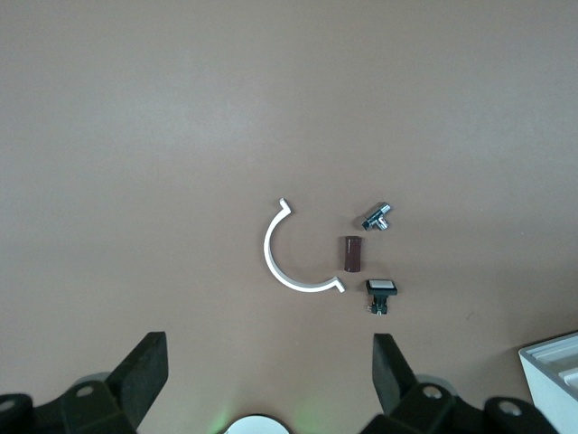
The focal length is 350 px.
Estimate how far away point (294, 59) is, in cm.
59.1
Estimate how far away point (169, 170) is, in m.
0.64
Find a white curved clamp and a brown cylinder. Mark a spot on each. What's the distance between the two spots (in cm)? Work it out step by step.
White curved clamp: at (295, 285), depth: about 63.7 cm
Brown cylinder: at (352, 241), depth: about 61.2 cm
Difference in the image plane: about 12.7 cm
Depth difference = 63.7 - 61.2 = 2.5 cm
Straight-line distance = sqrt(difference in the image plane^2 + depth difference^2) = sqrt(12.7^2 + 2.5^2) = 12.9 cm
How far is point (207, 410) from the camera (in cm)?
71.4
